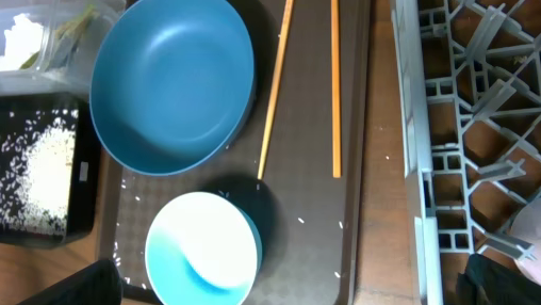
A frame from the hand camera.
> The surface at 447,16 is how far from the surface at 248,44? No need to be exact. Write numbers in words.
Nineteen centimetres.
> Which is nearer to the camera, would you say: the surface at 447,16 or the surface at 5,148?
The surface at 447,16.
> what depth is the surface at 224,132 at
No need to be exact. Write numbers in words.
Thirty-seven centimetres.
